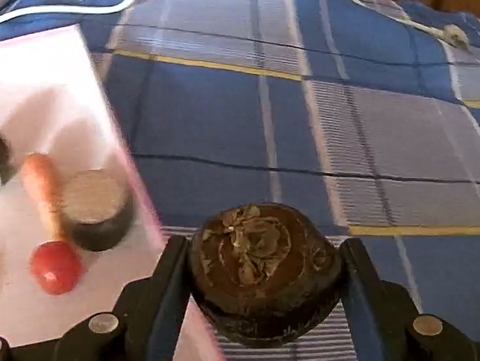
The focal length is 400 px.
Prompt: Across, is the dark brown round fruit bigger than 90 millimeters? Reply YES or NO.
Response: NO

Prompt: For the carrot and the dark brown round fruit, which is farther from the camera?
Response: I'd go with the carrot.

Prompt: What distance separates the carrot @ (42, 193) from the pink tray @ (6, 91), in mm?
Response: That's roughly 121 millimeters.

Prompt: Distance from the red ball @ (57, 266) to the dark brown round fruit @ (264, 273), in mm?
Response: Somewhere around 120 millimeters.

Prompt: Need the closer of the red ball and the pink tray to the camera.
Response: The closer one is the red ball.

